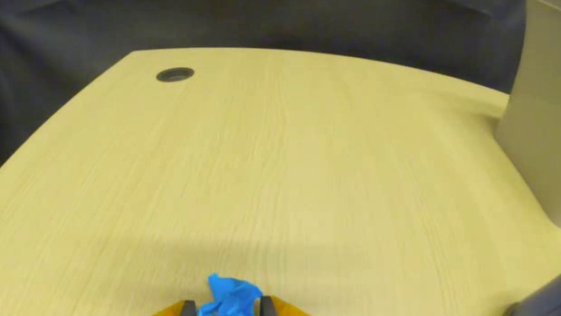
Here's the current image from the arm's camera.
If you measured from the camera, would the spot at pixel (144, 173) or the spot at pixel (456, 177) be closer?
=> The spot at pixel (144, 173).
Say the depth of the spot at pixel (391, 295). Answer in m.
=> 0.161 m.
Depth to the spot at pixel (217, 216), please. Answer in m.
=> 0.198 m.
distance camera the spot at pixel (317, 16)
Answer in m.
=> 0.506 m.
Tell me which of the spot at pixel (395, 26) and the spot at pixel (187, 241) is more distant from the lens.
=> The spot at pixel (395, 26).
